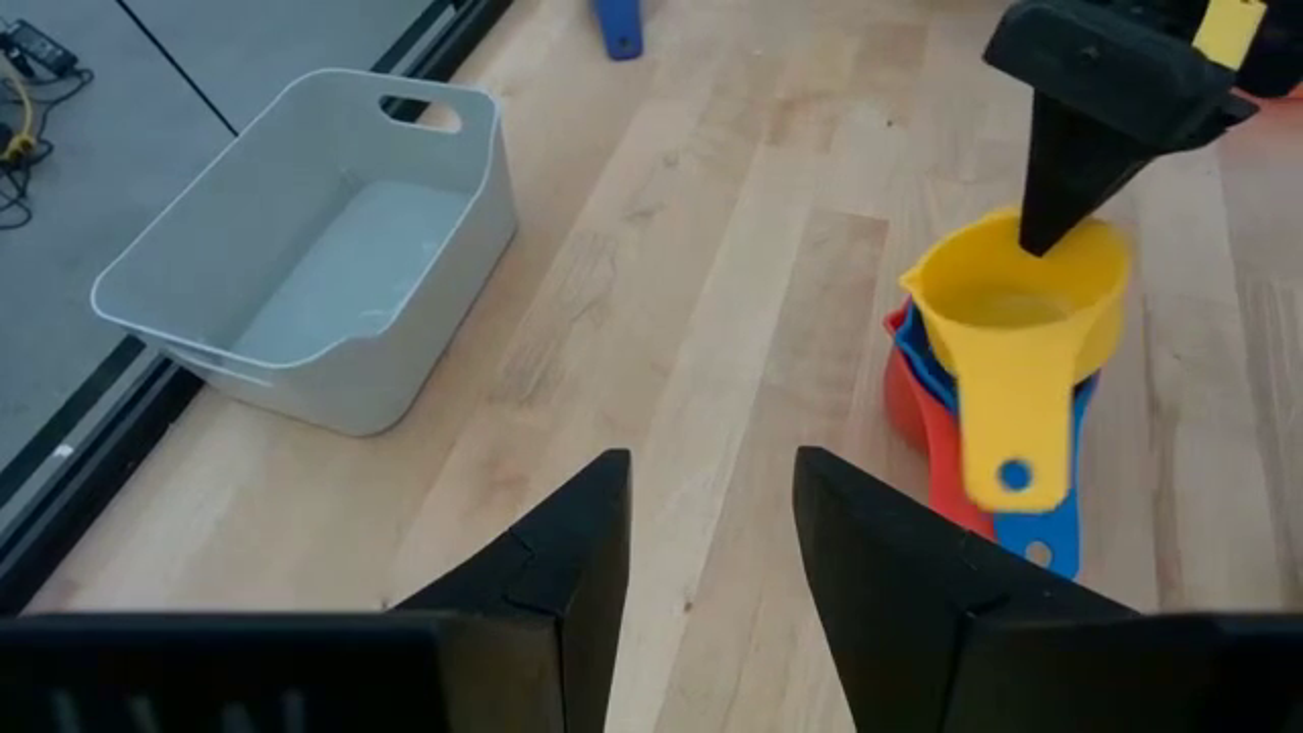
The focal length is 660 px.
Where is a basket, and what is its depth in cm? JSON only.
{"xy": [300, 277], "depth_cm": 41.1}
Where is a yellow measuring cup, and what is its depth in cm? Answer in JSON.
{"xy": [1021, 308], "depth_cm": 28.8}
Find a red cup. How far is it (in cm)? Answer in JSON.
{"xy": [921, 418], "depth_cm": 29.5}
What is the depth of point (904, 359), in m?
0.293
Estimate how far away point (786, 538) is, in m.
0.303
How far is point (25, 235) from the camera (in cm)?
177.8
